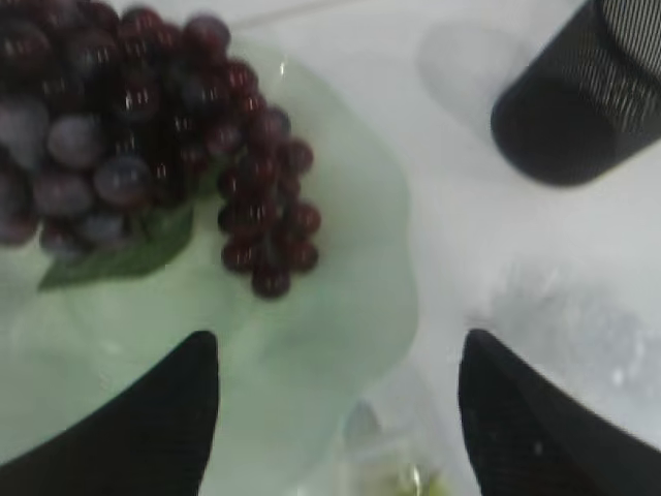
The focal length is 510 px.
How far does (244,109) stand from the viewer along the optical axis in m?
0.208

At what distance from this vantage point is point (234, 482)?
0.214 metres

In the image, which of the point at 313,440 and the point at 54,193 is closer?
the point at 54,193

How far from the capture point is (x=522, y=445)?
0.087 metres

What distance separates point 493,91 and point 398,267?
135 millimetres

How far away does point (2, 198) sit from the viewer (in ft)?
0.613

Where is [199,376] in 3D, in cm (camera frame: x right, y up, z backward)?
(-2.7, -2.9, -10.3)

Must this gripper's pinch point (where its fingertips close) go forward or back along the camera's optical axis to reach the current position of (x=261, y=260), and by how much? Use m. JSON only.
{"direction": "forward", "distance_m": 0.110}

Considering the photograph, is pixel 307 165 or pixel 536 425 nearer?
pixel 536 425

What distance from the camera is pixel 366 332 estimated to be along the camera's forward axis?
0.247 m

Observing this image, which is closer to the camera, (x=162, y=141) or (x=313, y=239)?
(x=162, y=141)

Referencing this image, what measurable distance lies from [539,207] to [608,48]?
0.333 ft

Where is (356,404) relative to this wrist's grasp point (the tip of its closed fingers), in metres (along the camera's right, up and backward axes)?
(0.010, -0.048, -0.114)

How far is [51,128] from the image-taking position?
0.170m

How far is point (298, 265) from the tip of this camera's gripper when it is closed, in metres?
0.119

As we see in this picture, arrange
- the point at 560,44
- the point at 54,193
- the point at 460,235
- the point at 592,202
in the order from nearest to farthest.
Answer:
the point at 54,193, the point at 560,44, the point at 460,235, the point at 592,202

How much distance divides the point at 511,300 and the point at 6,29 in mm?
245

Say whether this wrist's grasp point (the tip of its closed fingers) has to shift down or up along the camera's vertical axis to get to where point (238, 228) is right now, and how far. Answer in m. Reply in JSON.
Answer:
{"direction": "up", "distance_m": 0.033}

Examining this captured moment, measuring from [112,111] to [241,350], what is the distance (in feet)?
0.379

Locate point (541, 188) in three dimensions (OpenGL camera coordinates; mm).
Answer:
(122, 25, -296)

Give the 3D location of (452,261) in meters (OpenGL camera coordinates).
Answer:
(0.065, -0.016, -0.269)

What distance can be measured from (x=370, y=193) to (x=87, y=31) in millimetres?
151

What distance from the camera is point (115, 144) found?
0.183 meters

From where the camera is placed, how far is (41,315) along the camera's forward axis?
223 mm

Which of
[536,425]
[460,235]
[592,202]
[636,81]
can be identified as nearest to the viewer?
[536,425]

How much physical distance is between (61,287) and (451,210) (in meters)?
0.197

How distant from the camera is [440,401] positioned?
242mm
